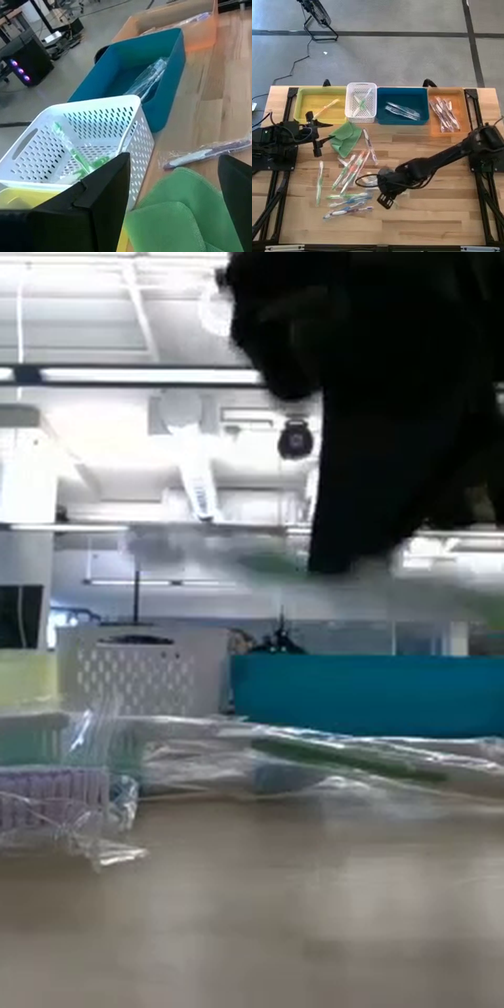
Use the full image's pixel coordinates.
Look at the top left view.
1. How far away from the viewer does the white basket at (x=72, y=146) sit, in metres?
Approximately 0.375 metres
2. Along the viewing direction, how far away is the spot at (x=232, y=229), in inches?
Approximately 8.5 inches
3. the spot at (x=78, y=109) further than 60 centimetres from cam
No
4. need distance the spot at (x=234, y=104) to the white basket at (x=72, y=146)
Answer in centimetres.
Approximately 26.8 centimetres
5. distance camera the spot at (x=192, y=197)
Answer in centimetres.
Approximately 25.8 centimetres
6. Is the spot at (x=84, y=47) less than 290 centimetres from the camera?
No
